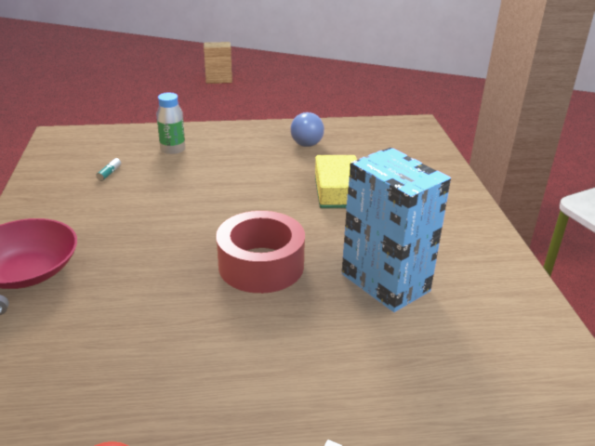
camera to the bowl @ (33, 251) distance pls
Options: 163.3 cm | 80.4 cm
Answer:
80.4 cm
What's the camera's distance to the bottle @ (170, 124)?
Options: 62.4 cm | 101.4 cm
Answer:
101.4 cm
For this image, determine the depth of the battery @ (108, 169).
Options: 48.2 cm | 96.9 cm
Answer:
96.9 cm
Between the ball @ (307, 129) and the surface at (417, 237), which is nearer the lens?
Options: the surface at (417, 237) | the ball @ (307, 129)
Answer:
the surface at (417, 237)
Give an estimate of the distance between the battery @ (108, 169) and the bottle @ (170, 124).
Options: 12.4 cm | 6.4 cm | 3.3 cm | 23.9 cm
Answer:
12.4 cm
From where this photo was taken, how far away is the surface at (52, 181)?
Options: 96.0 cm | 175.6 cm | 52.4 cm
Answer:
96.0 cm
